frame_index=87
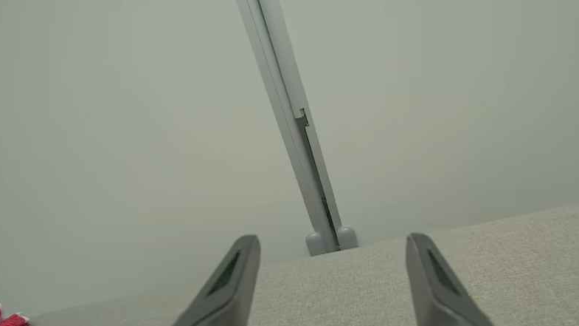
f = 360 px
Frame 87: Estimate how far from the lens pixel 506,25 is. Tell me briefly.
The camera is 606 millimeters from pixel 506,25.
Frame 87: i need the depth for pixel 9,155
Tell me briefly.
About 854 millimeters.
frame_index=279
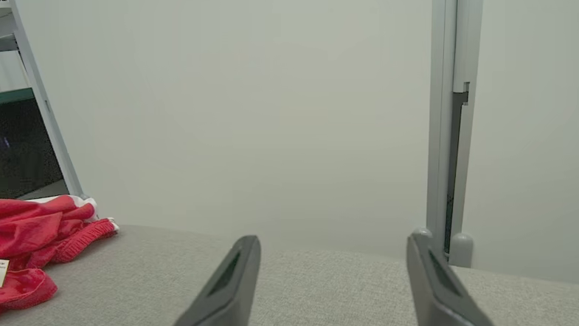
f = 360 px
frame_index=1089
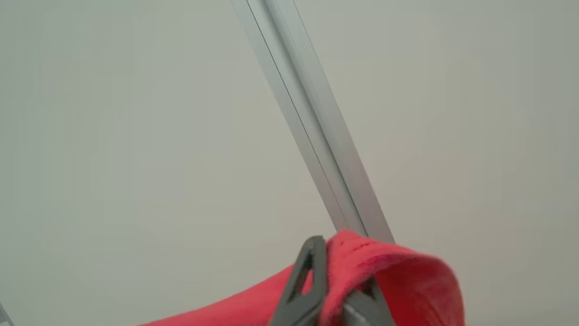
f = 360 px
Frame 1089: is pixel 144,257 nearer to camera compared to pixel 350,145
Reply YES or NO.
NO
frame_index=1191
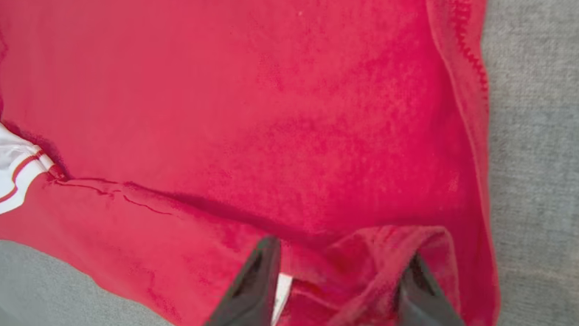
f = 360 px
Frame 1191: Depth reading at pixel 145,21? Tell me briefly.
It's roughly 218 millimeters from the lens.
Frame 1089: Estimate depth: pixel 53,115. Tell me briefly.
Maybe 674 millimeters.
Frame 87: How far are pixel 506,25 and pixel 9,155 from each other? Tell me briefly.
Roughly 1027 millimeters.
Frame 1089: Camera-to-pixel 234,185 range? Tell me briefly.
Depth: 555 millimeters.
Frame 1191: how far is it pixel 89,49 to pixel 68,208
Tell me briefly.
roughly 103 millimeters
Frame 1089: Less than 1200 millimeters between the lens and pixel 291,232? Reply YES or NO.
YES
